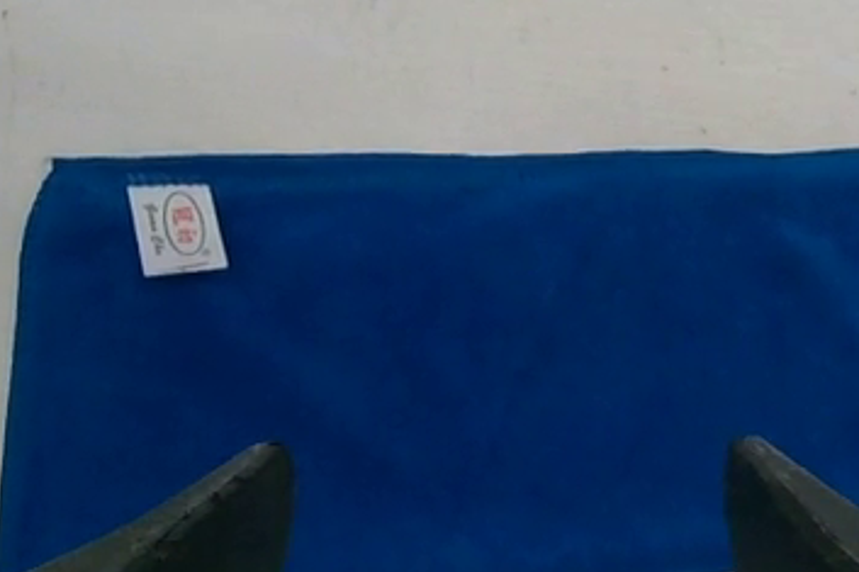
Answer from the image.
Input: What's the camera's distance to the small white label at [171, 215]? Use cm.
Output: 31 cm
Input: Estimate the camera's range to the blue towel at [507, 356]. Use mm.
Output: 320 mm
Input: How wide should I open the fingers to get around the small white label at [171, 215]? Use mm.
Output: 25 mm
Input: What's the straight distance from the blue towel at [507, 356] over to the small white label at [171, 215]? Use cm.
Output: 12 cm
